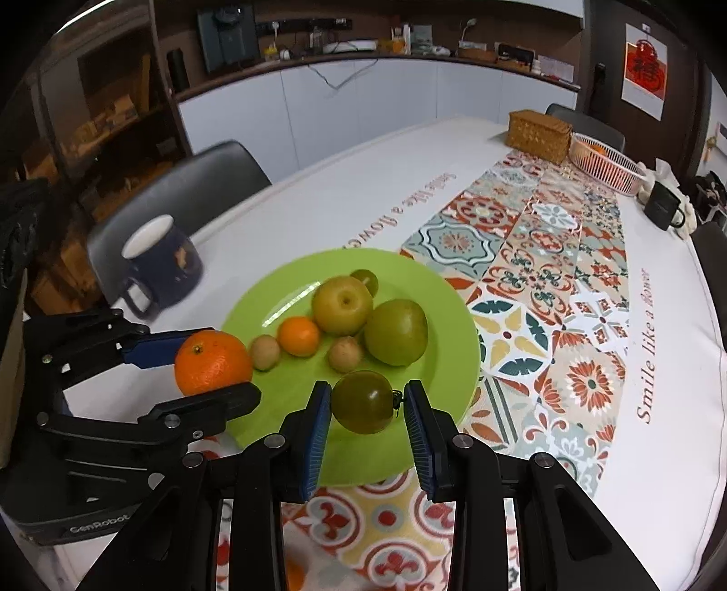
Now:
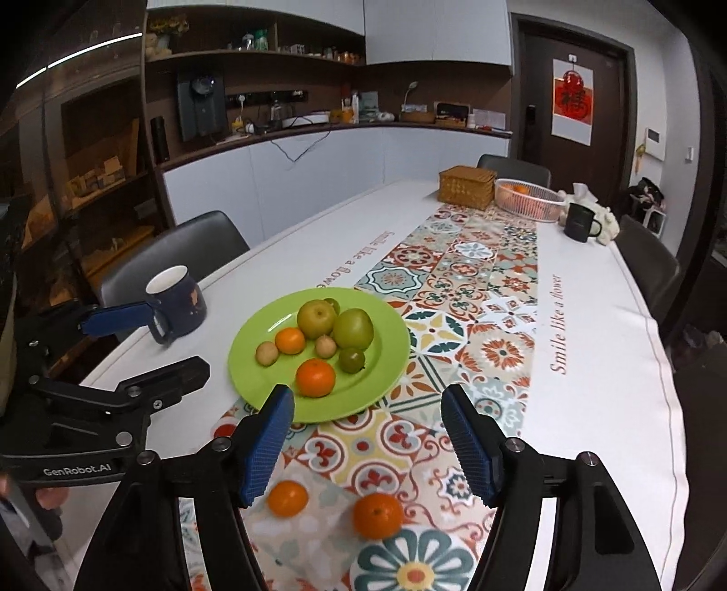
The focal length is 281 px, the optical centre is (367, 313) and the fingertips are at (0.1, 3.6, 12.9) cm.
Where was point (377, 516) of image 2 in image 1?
out of view
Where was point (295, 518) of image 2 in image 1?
out of view
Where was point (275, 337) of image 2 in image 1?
[278, 330]
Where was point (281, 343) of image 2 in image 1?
[286, 340]
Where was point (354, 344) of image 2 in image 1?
[396, 359]
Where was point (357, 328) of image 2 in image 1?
[404, 331]
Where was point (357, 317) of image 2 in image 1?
[405, 315]
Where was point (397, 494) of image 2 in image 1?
[420, 585]
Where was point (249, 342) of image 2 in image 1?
[243, 330]
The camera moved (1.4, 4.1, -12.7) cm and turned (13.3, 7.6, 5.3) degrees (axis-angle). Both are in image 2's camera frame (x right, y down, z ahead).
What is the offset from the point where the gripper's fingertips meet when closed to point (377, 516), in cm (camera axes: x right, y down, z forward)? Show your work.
In image 1: out of view, so can't triangulate
Estimated depth: about 16.2 cm
Right of the camera: about 0.7 cm
Down from the camera: about 14.6 cm
Offset = (right, down, depth) - fingertips = (0.7, 14.6, 16.2) - (0.1, 3.6, 12.9) = (0.6, 11.0, 3.3) cm
Between the fingers? no
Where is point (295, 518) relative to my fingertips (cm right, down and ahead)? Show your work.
In image 1: out of view, so can't triangulate
Estimated depth: about 18.5 cm
Right of the camera: about -6.1 cm
Down from the camera: about 17.4 cm
Offset = (right, down, depth) - fingertips = (-6.1, 17.4, 18.5) - (0.1, 3.6, 12.9) = (-6.2, 13.8, 5.6) cm
Between the fingers? no
